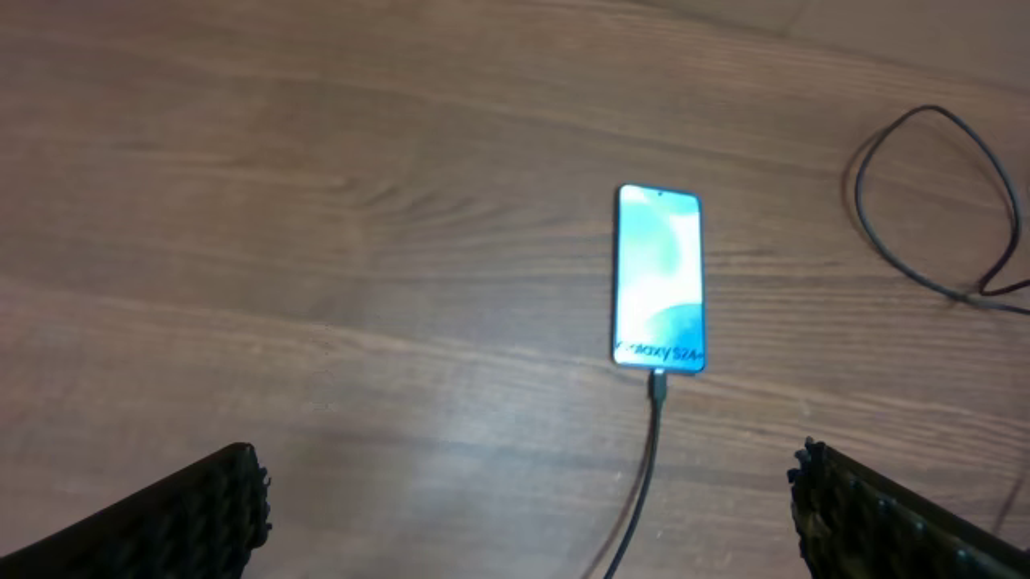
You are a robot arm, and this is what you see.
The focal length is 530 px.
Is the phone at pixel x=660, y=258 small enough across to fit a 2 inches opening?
no
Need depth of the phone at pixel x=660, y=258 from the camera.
17.1 inches
